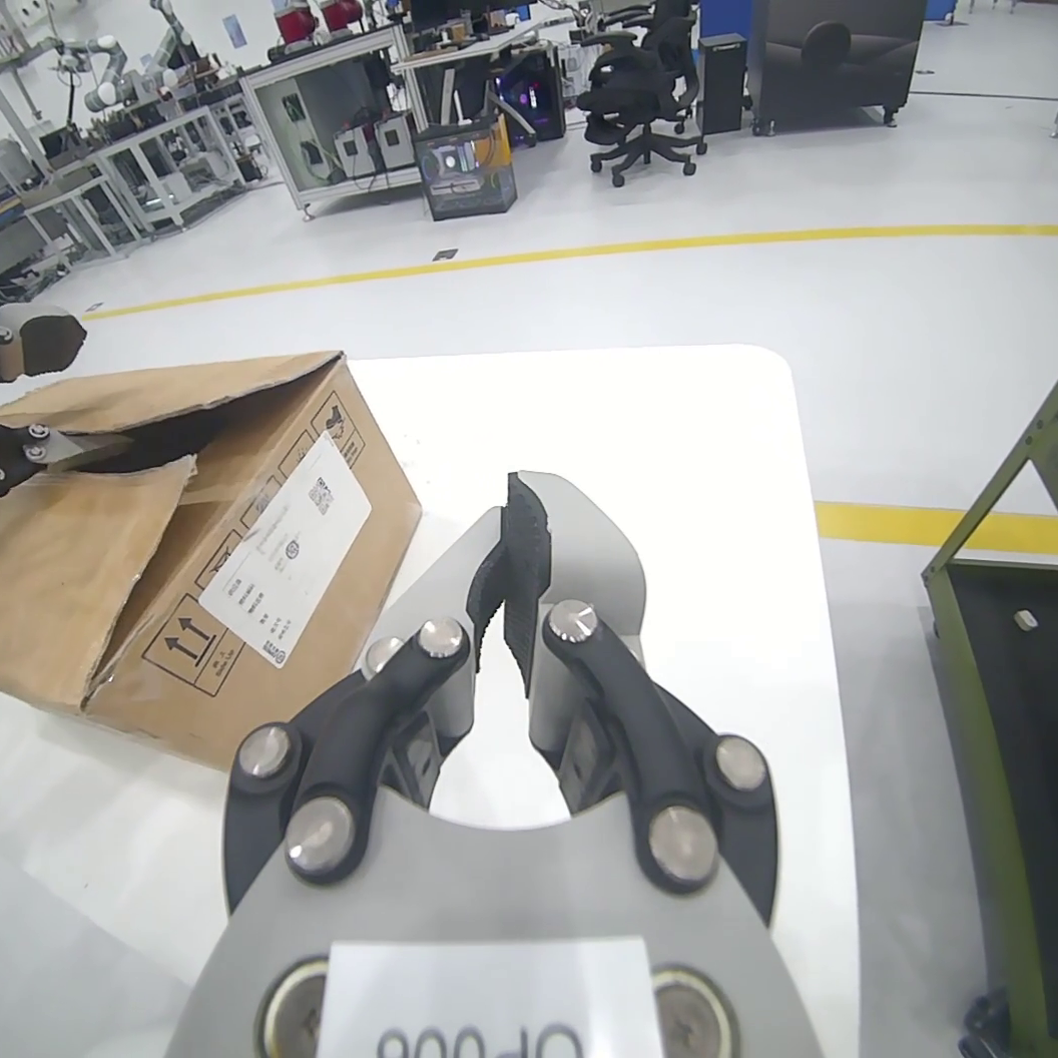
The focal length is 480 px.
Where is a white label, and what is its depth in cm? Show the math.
Location: (275, 578)
Opposite edges: (238, 634), (354, 476)
Size in pixels = √((354 − 238)² + (634 − 476)²) = 196 px
Physical size ≈ 12.2 cm
Distance = focal length × physical size / size in pixels = 480 × 12.2 / 196 = 29.9 cm
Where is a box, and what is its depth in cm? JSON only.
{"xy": [96, 596], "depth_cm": 21.1}
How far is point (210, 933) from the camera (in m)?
0.261
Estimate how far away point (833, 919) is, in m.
0.209
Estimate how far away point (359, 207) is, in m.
3.109
